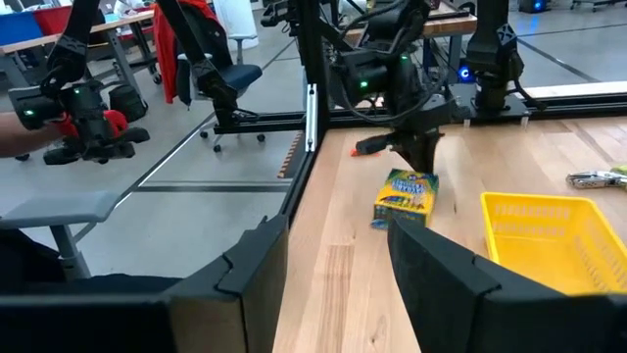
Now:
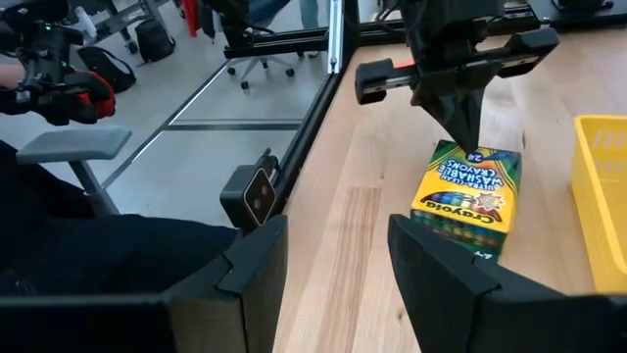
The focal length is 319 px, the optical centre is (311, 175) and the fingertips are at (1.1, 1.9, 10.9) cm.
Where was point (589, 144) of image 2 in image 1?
[489, 212]
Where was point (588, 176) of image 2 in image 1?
[488, 235]
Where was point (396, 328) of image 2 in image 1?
[371, 350]
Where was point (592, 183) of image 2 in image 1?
[489, 239]
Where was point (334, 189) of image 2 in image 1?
[318, 247]
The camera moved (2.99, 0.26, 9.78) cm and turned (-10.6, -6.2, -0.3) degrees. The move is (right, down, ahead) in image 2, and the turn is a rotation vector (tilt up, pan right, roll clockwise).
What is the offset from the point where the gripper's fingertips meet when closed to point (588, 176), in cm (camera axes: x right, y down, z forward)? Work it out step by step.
Match in image 1: (488, 235)
Lens distortion: small
With the camera's turn undone = (488, 235) rotated by (10.6, 6.2, 0.3) degrees = (532, 178)
Disparity in x = 532 - 588 = -56 px
Pixels from centre = 532 - 311 = 221 px
Depth = (focal length * move right - pixels from centre * move ahead) / disparity = (319 * 2.99 - 221 * 9.78) / (-56) = (953.81 - 2161.38) / (-56) = -1207.57 / (-56) = 21.6 cm
Right of the camera: about 19.0 cm
Down from the camera: about 0.1 cm
Offset = (right, down, depth) - fingertips = (19.0, 0.1, 21.6) - (1.1, 1.9, 10.9) = (17.9, -1.8, 10.7) cm
Between the fingers? no
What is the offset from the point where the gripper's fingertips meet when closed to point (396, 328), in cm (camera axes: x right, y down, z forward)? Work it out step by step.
Match in image 1: (371, 350)
Lens distortion: small
With the camera's turn undone = (371, 350) rotated by (10.6, 6.2, 0.3) degrees = (401, 283)
Disparity in y = 283 - 328 = -45 px
Pixels from centre = 283 - 175 = 108 px
Depth = (focal length * move down - pixels from centre * move ahead) / disparity = (319 * 0.26 - 108 * 9.78) / (-45) = (82.94 - 1056.24) / (-45) = -973.3 / (-45) = 21.6 cm
Right of the camera = (x - centre x) * depth / focal length = (396 - 311) * 21.6 / 319 = 5.8 cm
Down from the camera = (y - centre y) * depth / focal length = (328 - 175) * 21.6 / 319 = 10.4 cm
Offset = (right, down, depth) - fingertips = (5.8, 10.4, 21.6) - (1.1, 1.9, 10.9) = (4.7, 8.5, 10.7) cm
Between the fingers? no
